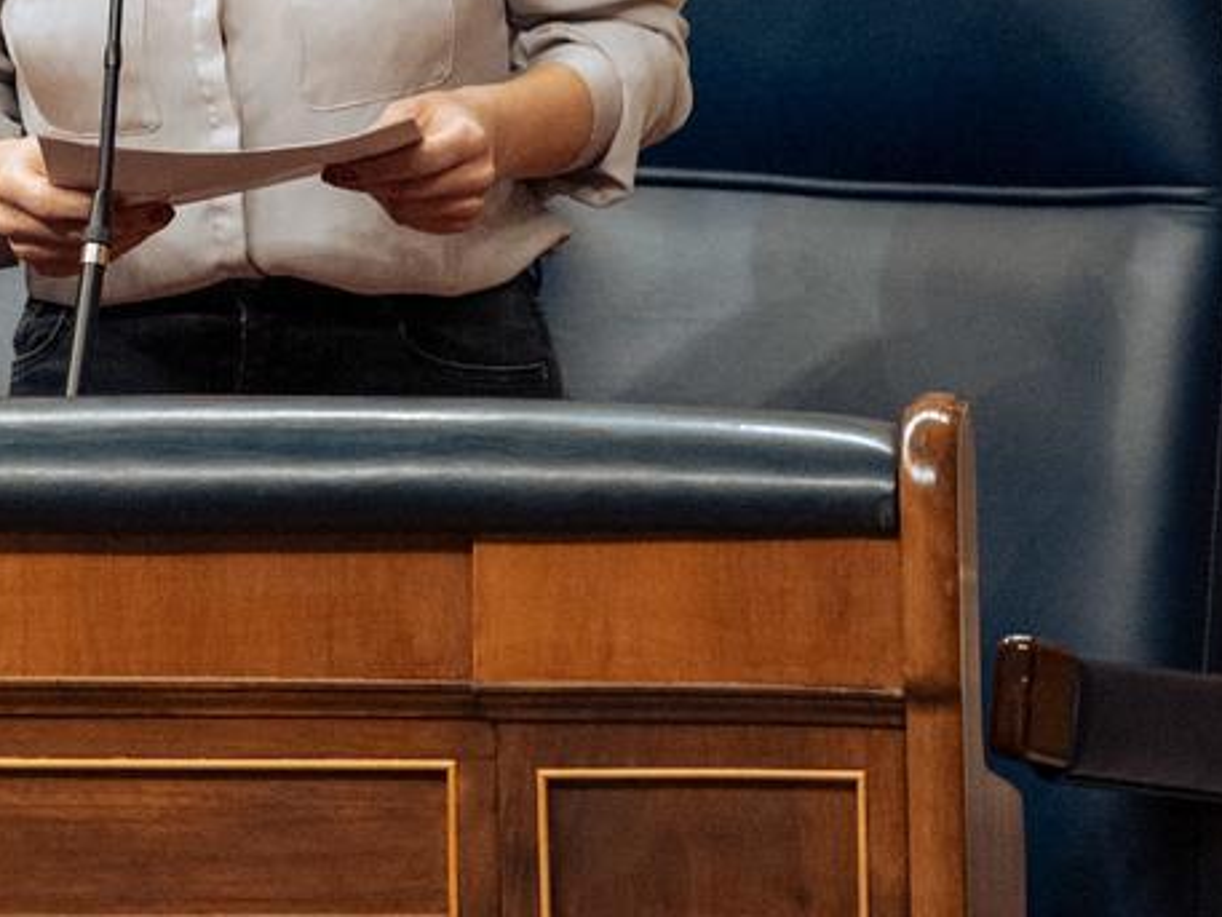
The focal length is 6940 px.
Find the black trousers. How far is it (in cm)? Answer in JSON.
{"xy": [298, 340], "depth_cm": 335.3}
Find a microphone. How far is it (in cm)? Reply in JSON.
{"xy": [113, 28], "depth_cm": 315.7}
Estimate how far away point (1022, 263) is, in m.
3.45
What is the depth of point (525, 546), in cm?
282.6
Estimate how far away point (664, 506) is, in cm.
281.3
